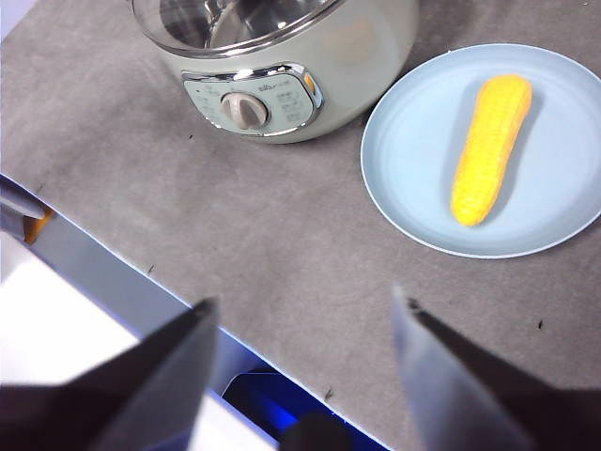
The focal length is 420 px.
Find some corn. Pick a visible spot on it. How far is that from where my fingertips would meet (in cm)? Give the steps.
Where the fingertips would meet: pixel (307, 305), depth ≈ 13.4 cm
Corn: pixel (503, 101), depth ≈ 33.8 cm
Ahead = object depth − fingertip depth = 33.8 − 13.4 = 20.4 cm
Right of the fingertips ≈ 15.6 cm
Down from the fingertips ≈ -12.4 cm
Total distance = √(ahead² + right² + down²) = √(20.4² + 15.6² + (-12.4)²) = 28.5 cm
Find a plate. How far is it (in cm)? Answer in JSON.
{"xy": [416, 131], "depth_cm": 39.1}
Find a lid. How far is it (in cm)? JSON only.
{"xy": [194, 28], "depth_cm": 42.7}
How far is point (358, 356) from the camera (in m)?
0.331
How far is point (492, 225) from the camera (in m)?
0.335
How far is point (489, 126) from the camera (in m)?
0.334
